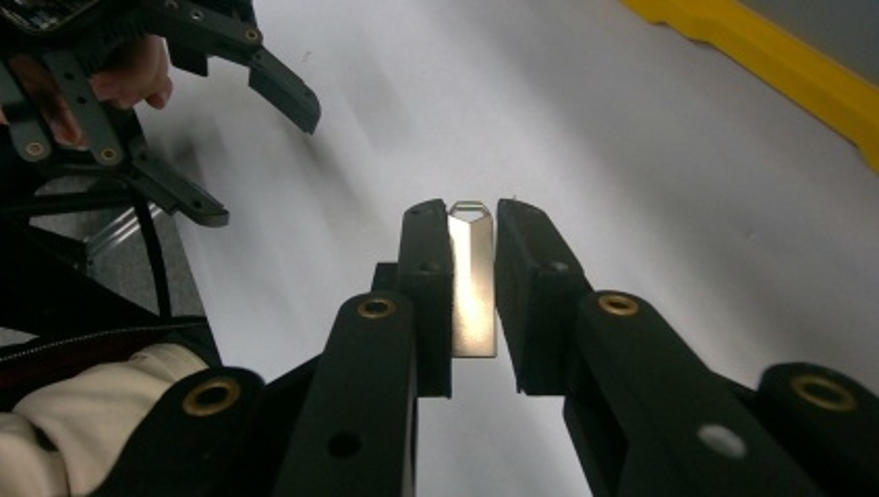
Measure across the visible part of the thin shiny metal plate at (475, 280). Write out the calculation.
True size: about 3.4 cm
Edge pixels: (470, 201), (475, 356)
Apparent size = sqrt((475 - 470)^2 + (356 - 201)^2) = 155 px
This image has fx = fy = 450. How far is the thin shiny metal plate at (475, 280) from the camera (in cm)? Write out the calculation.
Depth = focal length * true size / apparent size = 450 * 3.4 / 155 = 9.9 cm
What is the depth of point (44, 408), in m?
0.271
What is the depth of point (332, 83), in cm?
28.7
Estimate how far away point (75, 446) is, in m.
0.254
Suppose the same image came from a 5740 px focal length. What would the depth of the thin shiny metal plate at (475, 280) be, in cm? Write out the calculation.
Depth = focal length * true size / apparent size = 5740 * 3.4 / 155 = 125.9 cm
